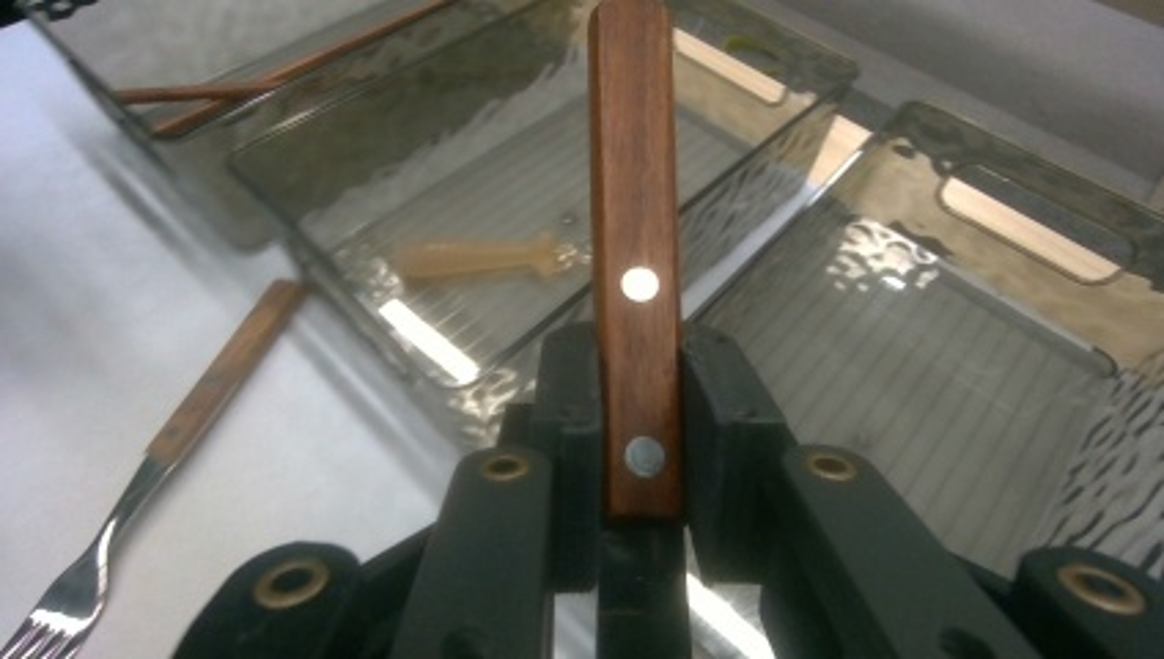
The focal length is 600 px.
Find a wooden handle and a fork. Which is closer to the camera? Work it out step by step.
Wooden handle: pixel (240, 355), depth ≈ 27.0 cm
Fork: pixel (53, 630), depth ≈ 21.7 cm
Comparison: 21.7 < 27.0
Closer: fork
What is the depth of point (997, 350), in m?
0.30
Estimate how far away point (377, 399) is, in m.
0.27
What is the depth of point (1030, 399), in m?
0.28
